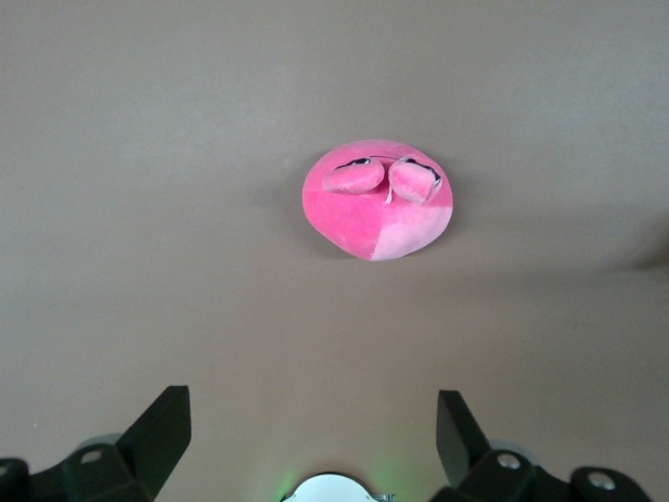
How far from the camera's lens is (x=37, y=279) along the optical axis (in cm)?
63.9

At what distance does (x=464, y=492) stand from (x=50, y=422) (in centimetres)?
82.1

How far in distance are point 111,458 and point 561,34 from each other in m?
0.594

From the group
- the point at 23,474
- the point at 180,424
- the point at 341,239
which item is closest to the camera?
the point at 23,474

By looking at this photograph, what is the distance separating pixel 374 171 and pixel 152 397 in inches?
20.59

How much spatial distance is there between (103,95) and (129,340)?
1.168 feet

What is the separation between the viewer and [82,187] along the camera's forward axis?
598mm

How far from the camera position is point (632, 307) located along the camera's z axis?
557mm

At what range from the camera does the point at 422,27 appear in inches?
20.00

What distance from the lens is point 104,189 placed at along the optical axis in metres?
0.596

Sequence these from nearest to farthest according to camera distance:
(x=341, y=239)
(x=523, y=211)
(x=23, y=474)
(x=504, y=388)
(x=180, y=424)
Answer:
(x=23, y=474) < (x=180, y=424) < (x=341, y=239) < (x=523, y=211) < (x=504, y=388)

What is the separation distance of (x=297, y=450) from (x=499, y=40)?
0.645 meters

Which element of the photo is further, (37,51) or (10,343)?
(10,343)

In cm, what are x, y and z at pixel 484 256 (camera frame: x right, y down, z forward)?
(20.1, 0.7, 56.2)

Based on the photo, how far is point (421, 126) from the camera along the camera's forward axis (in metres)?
0.533

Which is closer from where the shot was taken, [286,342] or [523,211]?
[523,211]

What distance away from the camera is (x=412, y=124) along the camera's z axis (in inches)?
21.01

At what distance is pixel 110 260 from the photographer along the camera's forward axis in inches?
24.39

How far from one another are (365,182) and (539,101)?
275mm

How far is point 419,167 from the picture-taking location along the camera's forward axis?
0.399 meters

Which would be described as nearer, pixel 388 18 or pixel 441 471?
pixel 388 18

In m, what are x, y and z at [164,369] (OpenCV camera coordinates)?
(-0.265, 0.184, 0.652)

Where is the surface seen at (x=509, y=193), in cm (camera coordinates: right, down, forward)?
(22.6, -7.4, 54.0)
